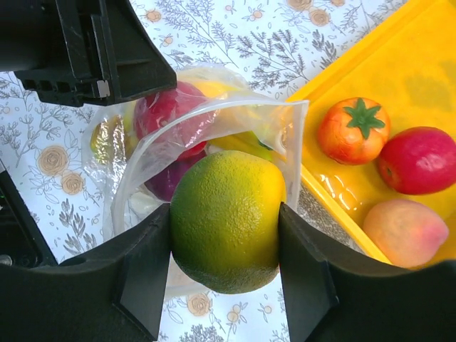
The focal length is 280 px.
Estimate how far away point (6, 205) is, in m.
0.340
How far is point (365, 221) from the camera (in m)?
0.314
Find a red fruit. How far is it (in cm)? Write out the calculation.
Position in the image: (417, 160)
Endpoints: (416, 127), (416, 194)
Size in the image = 194 - 127 = 67 px
Actual size ≈ 7.5 cm
Distance from the camera = focal length · actual size / size in the image = 280 · 7.5 / 67 = 31.3 cm
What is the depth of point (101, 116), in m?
0.282
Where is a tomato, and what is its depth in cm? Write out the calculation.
Position in the image: (353, 131)
Endpoints: (337, 161), (371, 101)
Size in the image = √((371 - 337)² + (161 - 101)²) = 69 px
Actual size ≈ 7.5 cm
Distance from the camera = focal length · actual size / size in the image = 280 · 7.5 / 69 = 30.4 cm
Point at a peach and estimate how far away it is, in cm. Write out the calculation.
Position in the image: (407, 231)
Endpoints: (383, 251), (427, 207)
Size in the image = √((427 - 383)² + (251 - 207)²) = 62 px
Actual size ≈ 6.3 cm
Distance from the camera = focal length · actual size / size in the image = 280 · 6.3 / 62 = 28.5 cm
